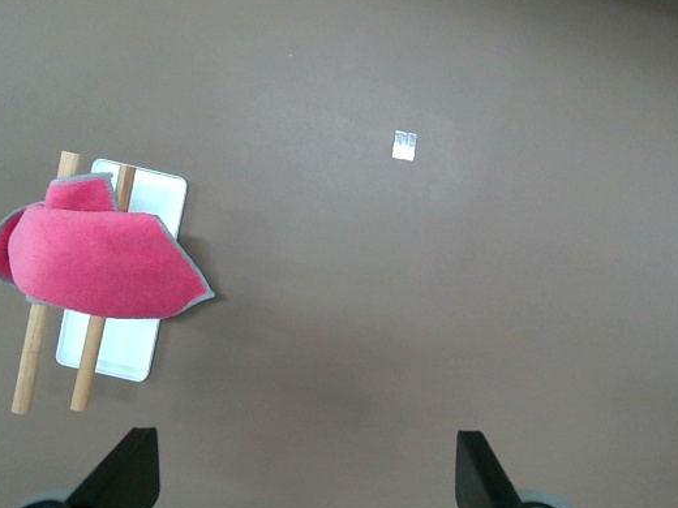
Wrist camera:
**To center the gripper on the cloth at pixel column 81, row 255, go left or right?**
Left.

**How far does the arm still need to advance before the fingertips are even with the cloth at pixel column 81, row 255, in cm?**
26.9 cm.

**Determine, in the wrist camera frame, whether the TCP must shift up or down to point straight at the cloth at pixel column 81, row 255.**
Up.

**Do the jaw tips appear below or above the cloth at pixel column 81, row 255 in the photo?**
Below.

